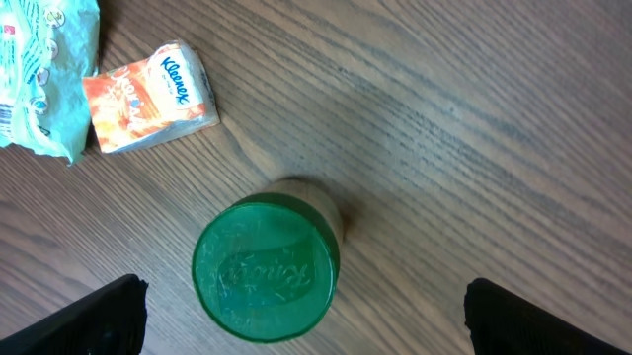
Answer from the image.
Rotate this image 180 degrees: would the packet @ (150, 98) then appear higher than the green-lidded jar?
no
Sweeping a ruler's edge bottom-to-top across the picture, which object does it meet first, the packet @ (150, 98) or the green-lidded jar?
the green-lidded jar
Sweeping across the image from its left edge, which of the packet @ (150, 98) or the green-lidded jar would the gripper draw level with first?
the packet
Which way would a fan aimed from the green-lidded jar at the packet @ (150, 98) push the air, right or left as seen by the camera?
left
